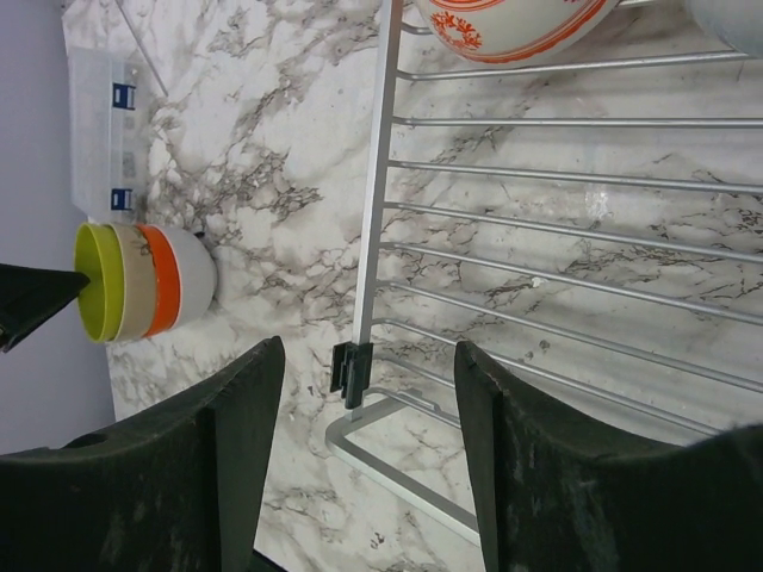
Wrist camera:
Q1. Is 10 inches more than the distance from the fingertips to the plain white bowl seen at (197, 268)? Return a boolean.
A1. false

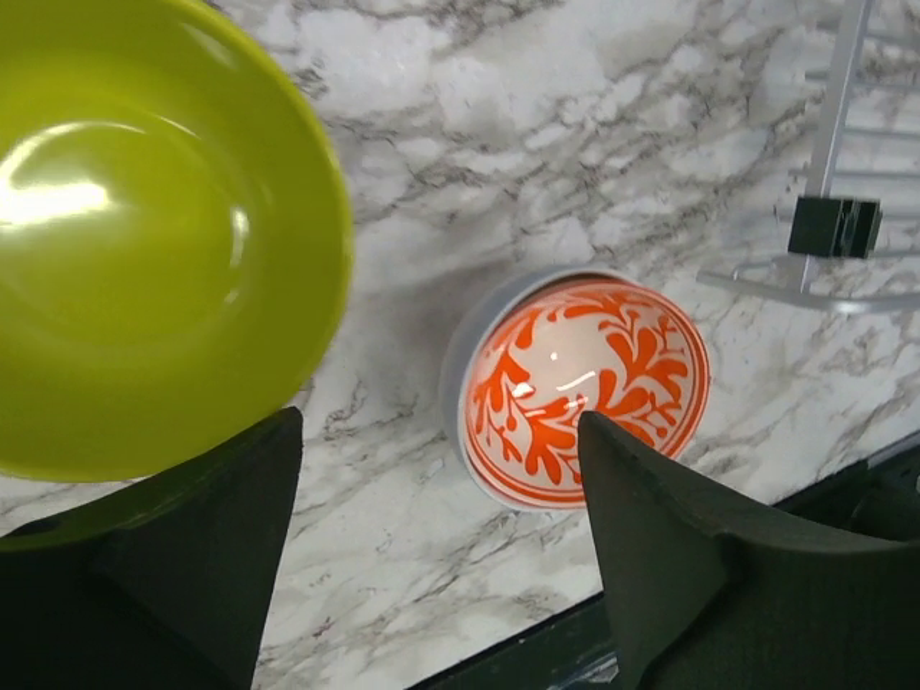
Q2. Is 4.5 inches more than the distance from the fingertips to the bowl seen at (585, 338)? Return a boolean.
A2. false

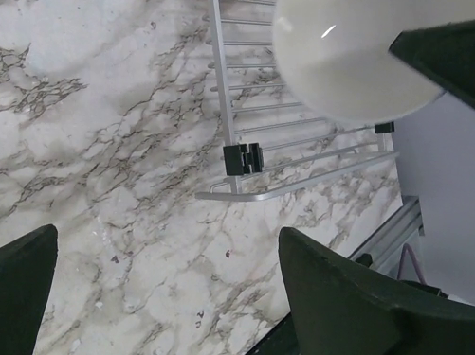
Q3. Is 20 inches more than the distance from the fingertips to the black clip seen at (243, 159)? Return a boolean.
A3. true

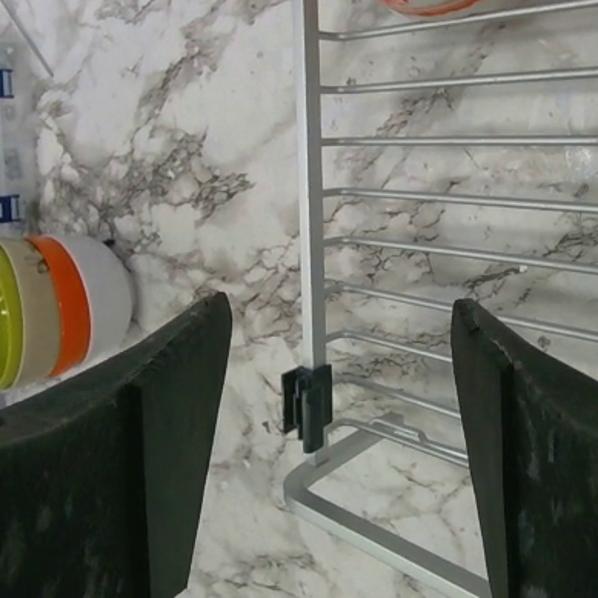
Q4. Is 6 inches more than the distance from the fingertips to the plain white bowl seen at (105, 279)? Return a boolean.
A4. false

